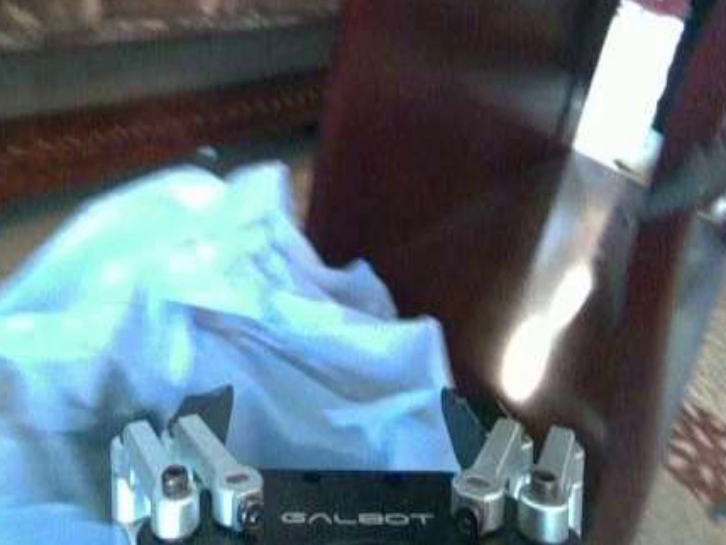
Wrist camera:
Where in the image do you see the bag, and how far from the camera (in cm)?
column 168, row 324, 32.6 centimeters
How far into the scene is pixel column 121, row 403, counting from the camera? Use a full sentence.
Looking through the camera, pixel column 121, row 403 is about 29.9 centimeters away.
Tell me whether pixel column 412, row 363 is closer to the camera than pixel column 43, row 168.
Yes.
